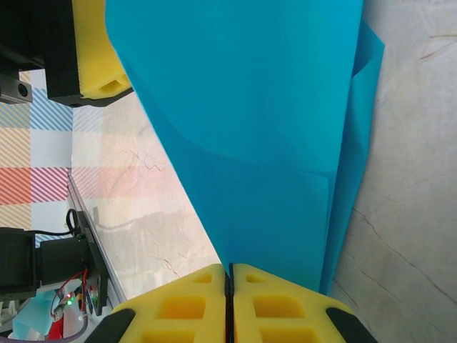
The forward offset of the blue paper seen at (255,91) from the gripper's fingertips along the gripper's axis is 0.025 meters.
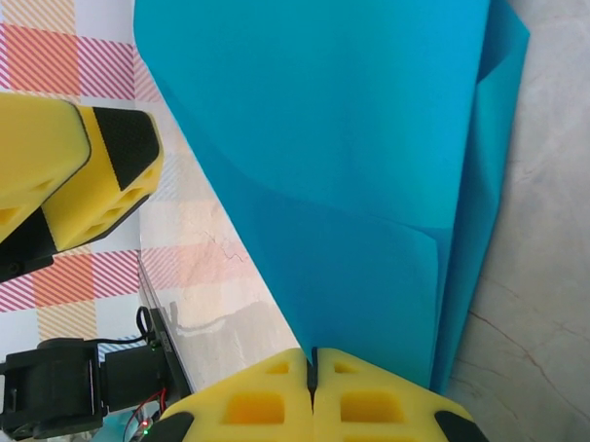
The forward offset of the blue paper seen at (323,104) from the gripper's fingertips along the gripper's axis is 0.026 meters.
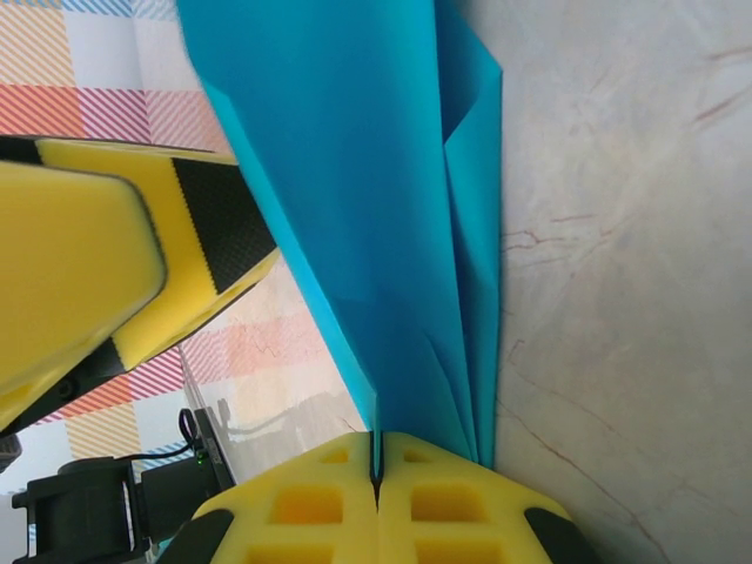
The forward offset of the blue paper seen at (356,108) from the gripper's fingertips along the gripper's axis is 0.006 meters.
